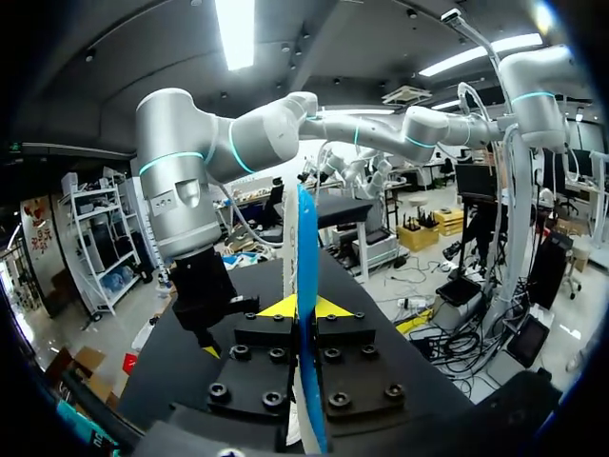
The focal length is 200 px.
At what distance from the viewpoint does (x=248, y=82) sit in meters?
3.384

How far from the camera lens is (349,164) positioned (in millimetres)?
1570

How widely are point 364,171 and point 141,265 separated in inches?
151.52

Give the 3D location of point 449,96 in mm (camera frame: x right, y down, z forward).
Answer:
(3648, -3228, 3375)

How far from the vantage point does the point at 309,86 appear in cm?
411.3

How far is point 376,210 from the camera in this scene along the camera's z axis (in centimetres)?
208.0

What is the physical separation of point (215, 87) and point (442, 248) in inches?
191.15

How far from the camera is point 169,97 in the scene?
0.593 feet

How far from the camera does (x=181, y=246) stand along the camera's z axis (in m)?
0.204

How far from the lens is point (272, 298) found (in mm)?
581

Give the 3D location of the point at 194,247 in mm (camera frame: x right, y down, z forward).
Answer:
(-134, 28, 214)

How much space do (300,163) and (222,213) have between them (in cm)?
221.1

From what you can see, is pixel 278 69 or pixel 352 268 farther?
pixel 278 69

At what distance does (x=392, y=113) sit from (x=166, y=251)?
6549mm

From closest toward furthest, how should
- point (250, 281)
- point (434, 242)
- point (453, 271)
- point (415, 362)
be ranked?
1. point (415, 362)
2. point (250, 281)
3. point (453, 271)
4. point (434, 242)

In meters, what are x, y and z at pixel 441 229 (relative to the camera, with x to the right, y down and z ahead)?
(1.837, 0.091, 2.309)

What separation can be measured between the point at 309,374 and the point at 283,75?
4.617m

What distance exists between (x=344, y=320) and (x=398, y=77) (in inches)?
221.22

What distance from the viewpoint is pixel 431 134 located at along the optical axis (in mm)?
468

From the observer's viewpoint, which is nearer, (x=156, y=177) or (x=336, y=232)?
(x=156, y=177)

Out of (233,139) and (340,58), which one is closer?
(233,139)

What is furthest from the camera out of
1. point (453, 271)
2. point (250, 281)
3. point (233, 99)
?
point (233, 99)

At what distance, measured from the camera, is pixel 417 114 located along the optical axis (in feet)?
1.498
